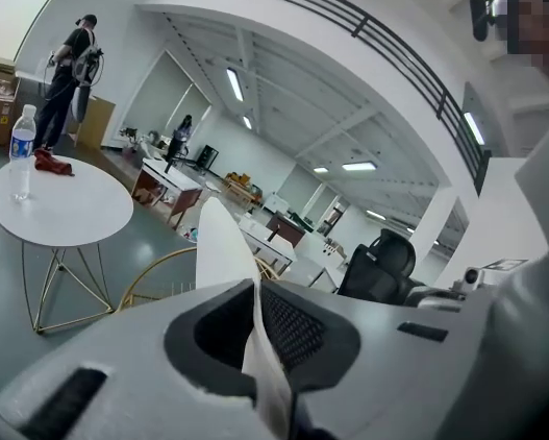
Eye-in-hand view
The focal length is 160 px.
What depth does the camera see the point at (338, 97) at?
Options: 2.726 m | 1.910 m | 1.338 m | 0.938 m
1.910 m
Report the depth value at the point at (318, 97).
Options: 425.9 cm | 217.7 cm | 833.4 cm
217.7 cm
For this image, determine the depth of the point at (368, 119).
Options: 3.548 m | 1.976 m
1.976 m
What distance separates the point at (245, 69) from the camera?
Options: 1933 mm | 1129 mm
1933 mm
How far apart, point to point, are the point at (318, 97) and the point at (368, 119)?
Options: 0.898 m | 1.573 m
0.898 m
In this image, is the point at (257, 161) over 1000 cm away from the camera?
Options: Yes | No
No
